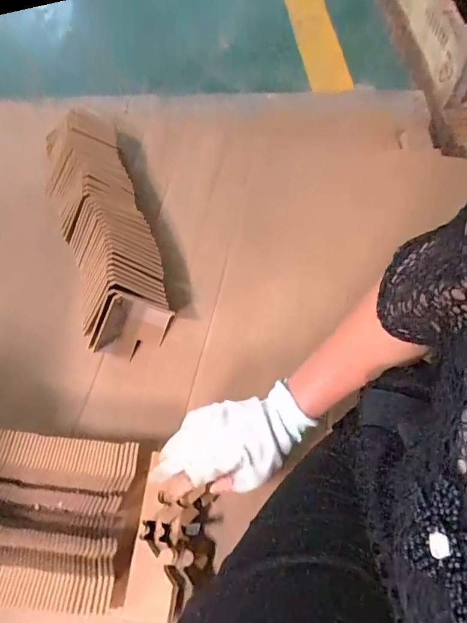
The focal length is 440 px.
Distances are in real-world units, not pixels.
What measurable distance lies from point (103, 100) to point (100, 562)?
2.606 ft

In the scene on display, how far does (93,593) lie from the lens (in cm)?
42.9

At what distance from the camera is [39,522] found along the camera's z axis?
0.491m

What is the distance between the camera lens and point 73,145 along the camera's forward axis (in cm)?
69.6

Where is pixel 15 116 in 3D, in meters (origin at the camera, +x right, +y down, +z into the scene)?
(-0.445, -0.399, 0.898)

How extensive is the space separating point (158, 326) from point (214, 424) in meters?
0.222

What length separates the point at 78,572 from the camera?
1.438 feet

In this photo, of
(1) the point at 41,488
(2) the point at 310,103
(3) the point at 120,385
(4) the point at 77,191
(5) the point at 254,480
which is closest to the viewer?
(5) the point at 254,480

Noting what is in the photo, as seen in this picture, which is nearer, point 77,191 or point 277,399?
point 277,399

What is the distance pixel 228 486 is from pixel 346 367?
173mm

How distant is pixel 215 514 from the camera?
52.2cm

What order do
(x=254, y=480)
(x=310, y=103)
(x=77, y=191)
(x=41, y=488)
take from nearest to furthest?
(x=254, y=480) → (x=41, y=488) → (x=77, y=191) → (x=310, y=103)

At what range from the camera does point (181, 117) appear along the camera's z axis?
0.925m

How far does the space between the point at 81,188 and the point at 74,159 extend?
0.056 meters

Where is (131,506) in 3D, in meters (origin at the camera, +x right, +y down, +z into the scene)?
(-0.118, 0.224, 0.505)

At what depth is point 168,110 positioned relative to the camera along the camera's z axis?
35.18 inches

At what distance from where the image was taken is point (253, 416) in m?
0.454

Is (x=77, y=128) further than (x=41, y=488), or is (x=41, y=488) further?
(x=77, y=128)

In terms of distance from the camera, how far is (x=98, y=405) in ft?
1.896

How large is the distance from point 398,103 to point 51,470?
2.822 feet

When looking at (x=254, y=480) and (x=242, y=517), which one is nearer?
(x=254, y=480)

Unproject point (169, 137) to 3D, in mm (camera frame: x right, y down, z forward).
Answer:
(-131, -358, 904)

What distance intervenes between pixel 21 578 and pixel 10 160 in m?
0.834
